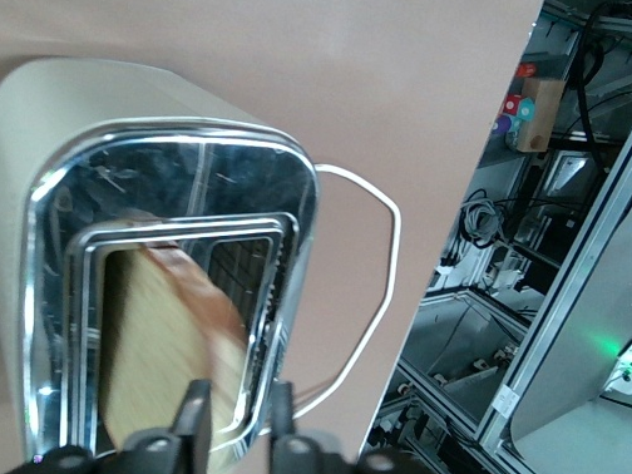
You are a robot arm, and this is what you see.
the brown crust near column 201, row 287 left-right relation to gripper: left
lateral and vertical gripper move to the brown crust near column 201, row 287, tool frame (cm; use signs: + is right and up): -2.1, 3.1
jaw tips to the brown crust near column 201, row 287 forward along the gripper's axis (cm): 4.9
